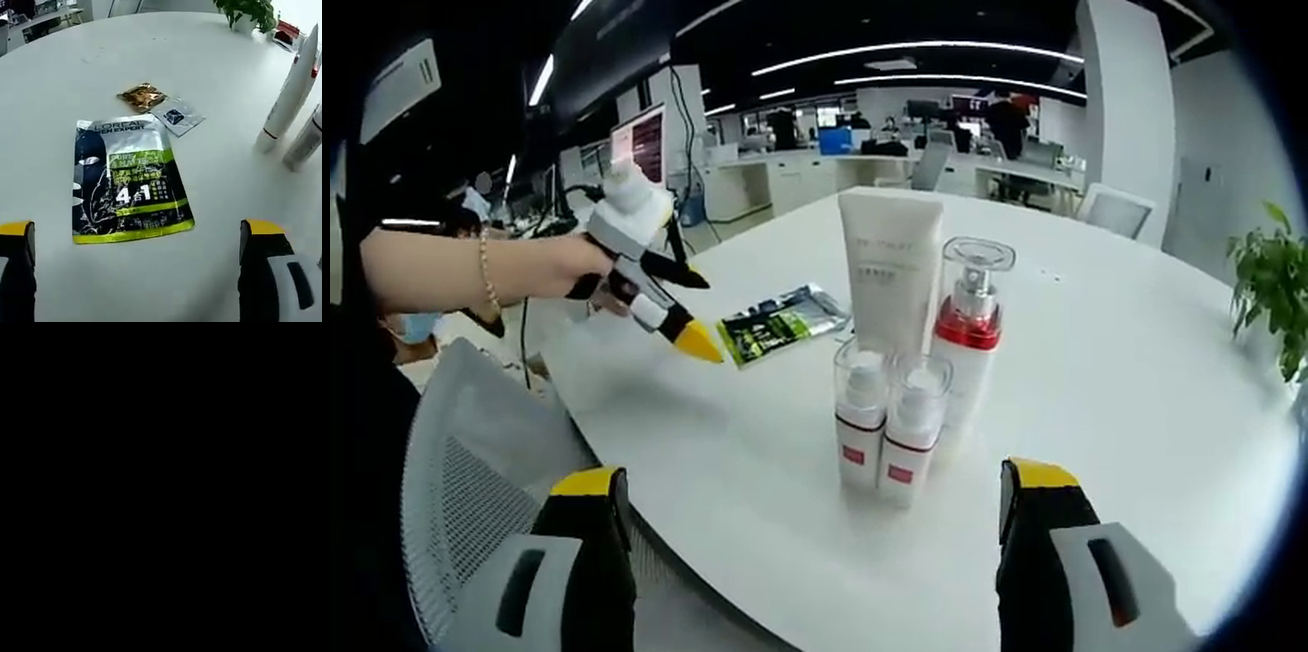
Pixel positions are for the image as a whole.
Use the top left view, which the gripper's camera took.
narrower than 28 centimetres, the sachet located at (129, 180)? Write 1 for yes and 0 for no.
1

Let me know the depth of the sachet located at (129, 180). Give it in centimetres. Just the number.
18.4

